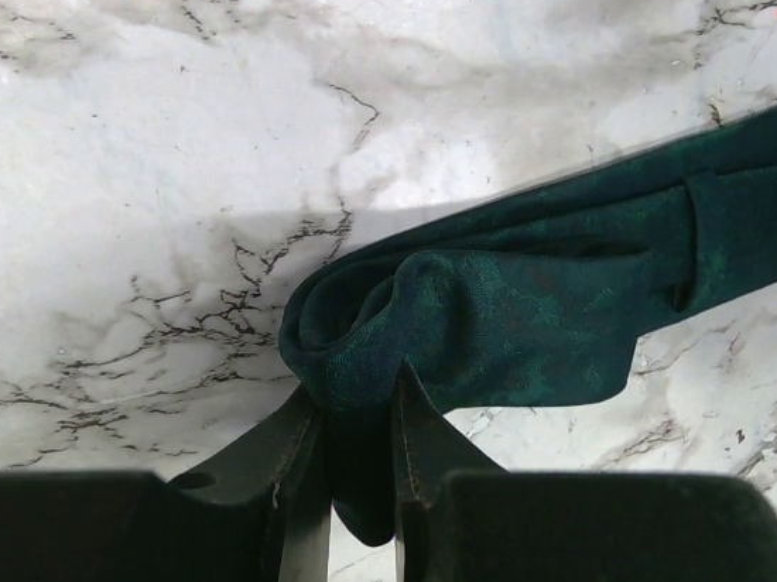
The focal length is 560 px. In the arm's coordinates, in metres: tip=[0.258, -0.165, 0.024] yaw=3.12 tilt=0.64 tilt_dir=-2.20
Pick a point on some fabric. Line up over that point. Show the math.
Fabric: at (516, 301)
Where the gripper would land: (349, 356)
Error right in the picture: about 0.037 m
Error up in the picture: about 0.020 m
Picture right, in the arm's axes = (cos(yaw), sin(yaw)) = (cos(3.12), sin(3.12)) = (-1.000, 0.022)
Picture up, in the arm's axes = (-sin(yaw), cos(yaw)) = (-0.022, -1.000)
Move = error right * picture right + error up * picture up = 0.037 * (-1.000, 0.022) + 0.020 * (-0.022, -1.000) = (-0.037, -0.019) m
Target = tip + move = (0.258, -0.165) + (-0.037, -0.019) = (0.221, -0.184) m
Distance to move = sqrt((-0.037)^2 + (-0.019)^2) = 0.042 m
Lined up before moving (within 0.02 m)? 0.042 >= 0.02, so no
